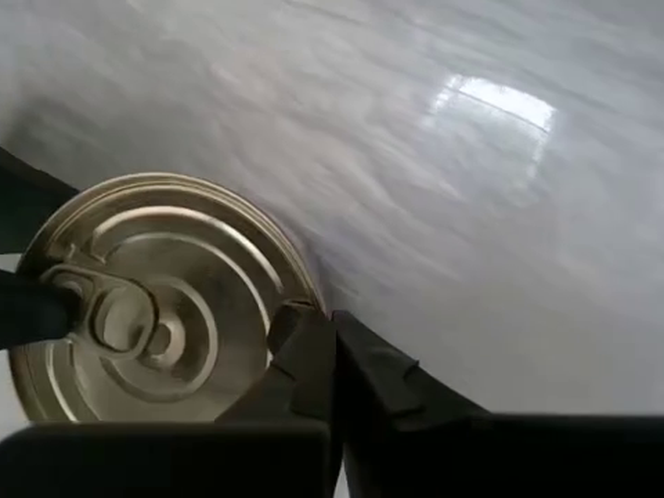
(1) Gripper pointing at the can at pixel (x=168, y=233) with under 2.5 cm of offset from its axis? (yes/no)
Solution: no
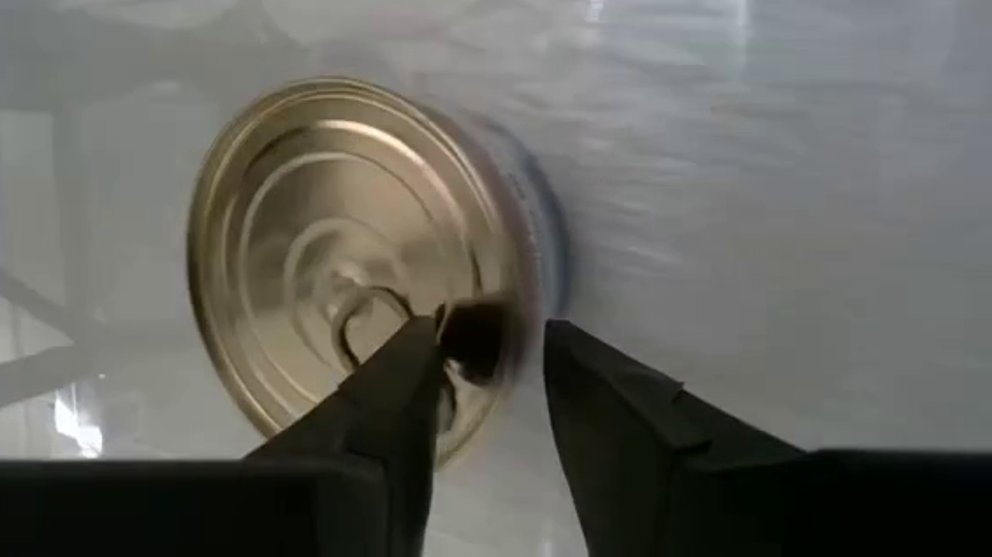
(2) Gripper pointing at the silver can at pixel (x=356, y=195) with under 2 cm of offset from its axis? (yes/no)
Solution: no
